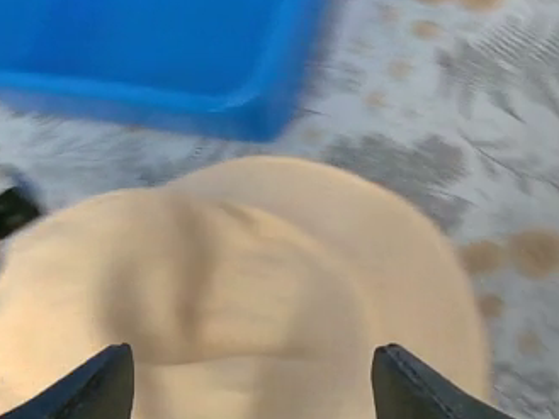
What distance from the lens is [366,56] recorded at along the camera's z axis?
0.610 meters

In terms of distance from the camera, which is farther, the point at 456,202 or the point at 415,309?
the point at 456,202

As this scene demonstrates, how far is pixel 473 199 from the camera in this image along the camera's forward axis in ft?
1.757

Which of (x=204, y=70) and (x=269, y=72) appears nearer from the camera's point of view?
(x=269, y=72)

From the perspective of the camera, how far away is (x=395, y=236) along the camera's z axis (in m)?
0.339

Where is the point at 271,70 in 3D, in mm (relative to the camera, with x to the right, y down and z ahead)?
(-6, -98, 483)

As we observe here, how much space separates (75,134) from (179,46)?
138mm

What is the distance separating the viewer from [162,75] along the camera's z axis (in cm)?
67.1

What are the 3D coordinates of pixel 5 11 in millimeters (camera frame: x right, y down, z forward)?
(-288, -208, 707)

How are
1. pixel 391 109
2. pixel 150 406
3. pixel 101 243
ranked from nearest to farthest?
1. pixel 150 406
2. pixel 101 243
3. pixel 391 109

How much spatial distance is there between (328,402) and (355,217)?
11.6 centimetres

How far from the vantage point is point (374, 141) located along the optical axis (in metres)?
0.579

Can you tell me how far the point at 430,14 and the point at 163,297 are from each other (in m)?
0.440

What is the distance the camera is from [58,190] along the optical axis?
66.4 centimetres

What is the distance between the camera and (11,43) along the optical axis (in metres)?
0.714

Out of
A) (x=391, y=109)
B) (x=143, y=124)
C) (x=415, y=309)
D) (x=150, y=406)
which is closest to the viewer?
(x=150, y=406)

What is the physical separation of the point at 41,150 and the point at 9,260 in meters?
0.446

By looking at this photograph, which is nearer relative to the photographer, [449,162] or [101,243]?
[101,243]

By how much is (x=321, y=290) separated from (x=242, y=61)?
15.82 inches

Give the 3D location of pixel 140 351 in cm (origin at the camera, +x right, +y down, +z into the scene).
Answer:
(-5.2, 5.3, 24.3)

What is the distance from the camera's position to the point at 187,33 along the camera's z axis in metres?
0.680

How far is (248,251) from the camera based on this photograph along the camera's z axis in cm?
29.2

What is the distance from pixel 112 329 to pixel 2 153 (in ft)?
1.745
